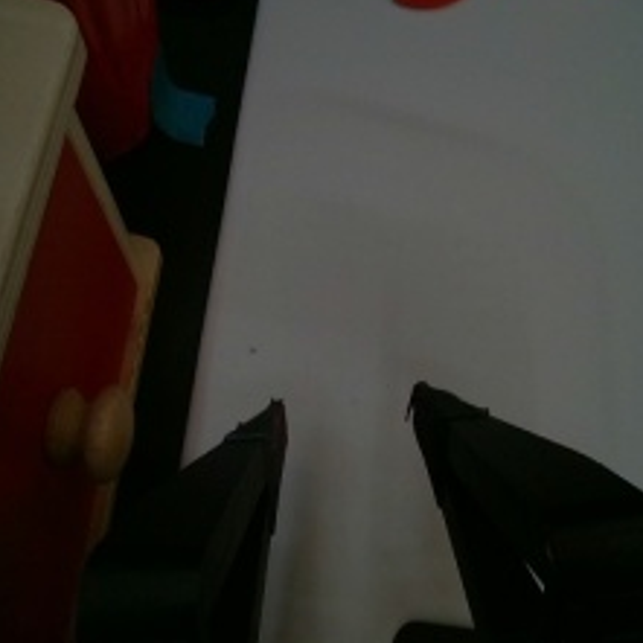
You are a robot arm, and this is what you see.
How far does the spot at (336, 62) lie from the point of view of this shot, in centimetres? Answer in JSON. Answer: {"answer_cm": 22.4}
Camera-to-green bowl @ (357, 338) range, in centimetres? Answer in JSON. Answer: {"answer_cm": null}
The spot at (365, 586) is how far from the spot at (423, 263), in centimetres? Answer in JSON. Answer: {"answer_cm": 10.5}
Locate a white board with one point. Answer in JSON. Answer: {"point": [461, 228]}
